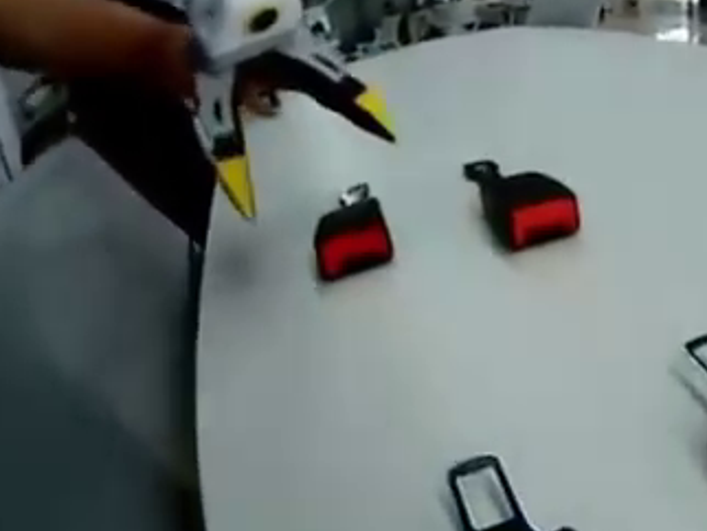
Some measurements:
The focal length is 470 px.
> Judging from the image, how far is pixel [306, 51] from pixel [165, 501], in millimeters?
319
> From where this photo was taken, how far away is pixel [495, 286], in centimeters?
25.2
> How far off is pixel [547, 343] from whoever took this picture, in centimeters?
20.3
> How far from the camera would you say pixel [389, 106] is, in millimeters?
732
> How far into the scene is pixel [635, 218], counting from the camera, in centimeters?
27.0
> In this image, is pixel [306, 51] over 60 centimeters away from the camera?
no
